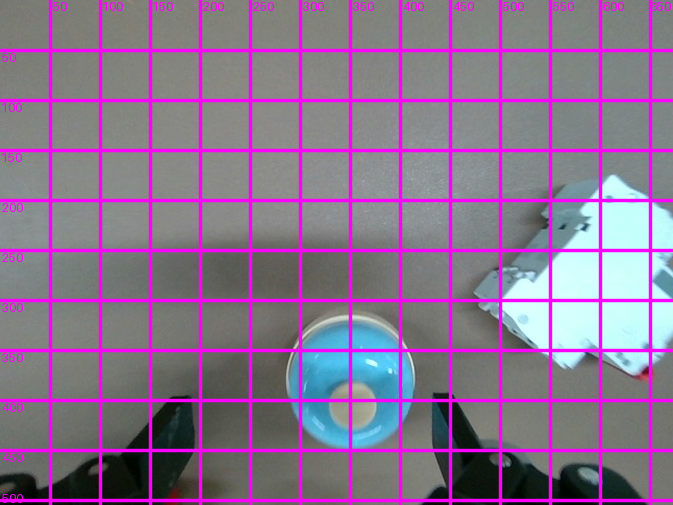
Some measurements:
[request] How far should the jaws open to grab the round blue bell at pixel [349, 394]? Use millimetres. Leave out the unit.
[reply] 57
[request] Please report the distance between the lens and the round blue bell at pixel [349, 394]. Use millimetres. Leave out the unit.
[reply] 171
